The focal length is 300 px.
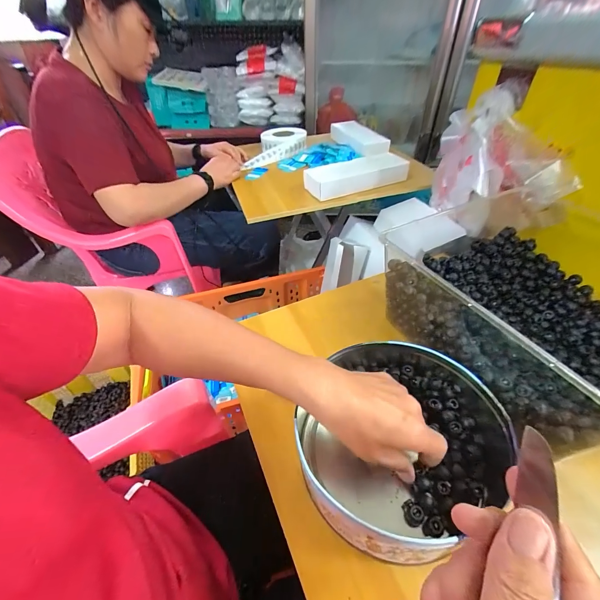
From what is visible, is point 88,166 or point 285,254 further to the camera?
point 285,254

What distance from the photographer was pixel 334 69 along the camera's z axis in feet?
4.404

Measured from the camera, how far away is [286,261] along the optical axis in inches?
49.32

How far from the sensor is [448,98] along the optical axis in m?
1.198

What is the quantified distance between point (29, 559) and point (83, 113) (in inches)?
36.13

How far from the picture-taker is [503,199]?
21.92 inches

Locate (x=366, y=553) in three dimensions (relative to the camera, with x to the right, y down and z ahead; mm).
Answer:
(58, 224, 262)

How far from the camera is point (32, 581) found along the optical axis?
0.503 ft

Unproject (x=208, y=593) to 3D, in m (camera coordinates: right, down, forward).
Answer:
(-0.088, 0.285, 0.288)

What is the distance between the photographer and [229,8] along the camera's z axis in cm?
149.9

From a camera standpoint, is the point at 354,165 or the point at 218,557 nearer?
the point at 218,557

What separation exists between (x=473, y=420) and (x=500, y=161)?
457 millimetres

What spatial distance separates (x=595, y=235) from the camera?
0.485 m

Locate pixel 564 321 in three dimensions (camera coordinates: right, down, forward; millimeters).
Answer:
(376, 31, 421)

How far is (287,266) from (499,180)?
0.833 meters

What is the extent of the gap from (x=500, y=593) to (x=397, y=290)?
0.315 meters

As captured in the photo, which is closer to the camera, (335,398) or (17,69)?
(335,398)

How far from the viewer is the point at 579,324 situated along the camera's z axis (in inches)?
16.16

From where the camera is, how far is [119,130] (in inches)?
29.45

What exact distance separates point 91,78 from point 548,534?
3.500 feet

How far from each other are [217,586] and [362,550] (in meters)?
0.162

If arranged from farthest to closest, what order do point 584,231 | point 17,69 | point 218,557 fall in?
point 17,69, point 584,231, point 218,557

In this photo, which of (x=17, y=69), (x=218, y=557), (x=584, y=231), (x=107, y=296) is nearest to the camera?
(x=107, y=296)
